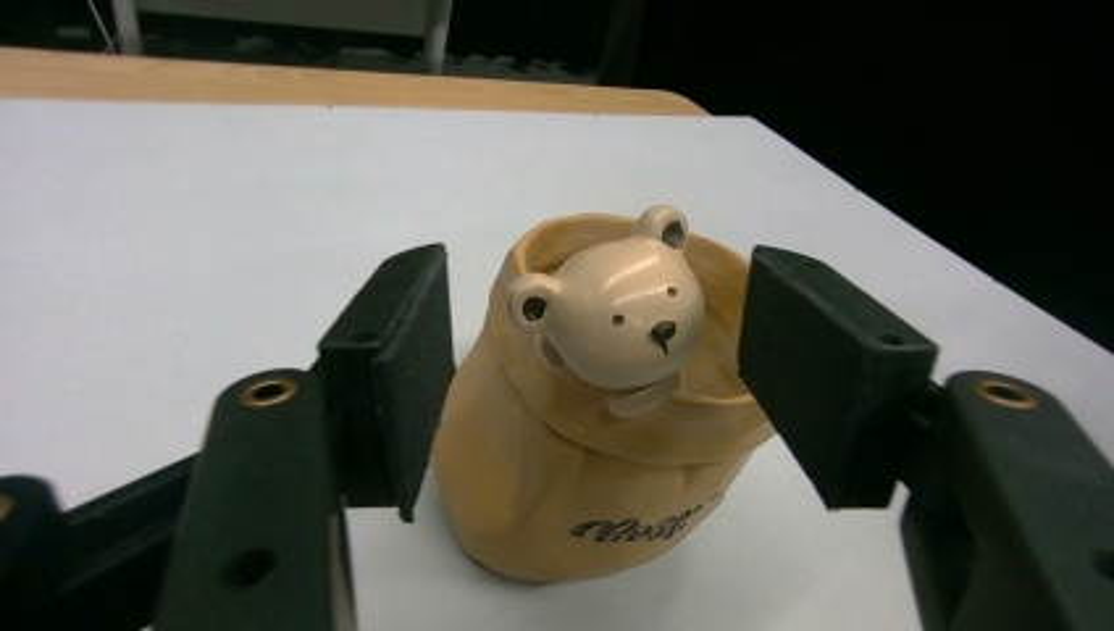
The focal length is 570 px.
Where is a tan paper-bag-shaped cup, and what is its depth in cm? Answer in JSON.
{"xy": [587, 469], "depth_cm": 12.2}
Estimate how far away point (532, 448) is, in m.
0.125
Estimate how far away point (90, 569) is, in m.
0.061
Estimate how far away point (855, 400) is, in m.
0.075
